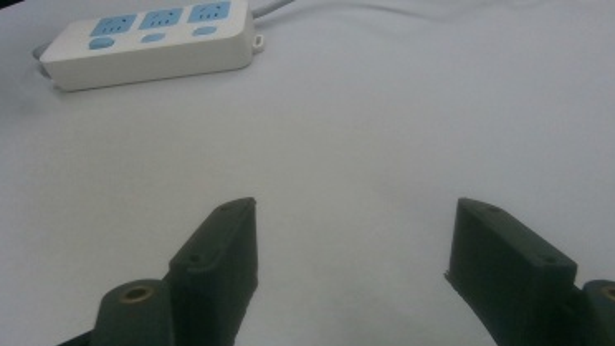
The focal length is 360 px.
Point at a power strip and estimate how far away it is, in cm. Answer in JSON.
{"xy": [195, 38], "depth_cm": 26.9}
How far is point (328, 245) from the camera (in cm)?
18.2
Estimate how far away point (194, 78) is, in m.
0.286
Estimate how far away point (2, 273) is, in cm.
18.9
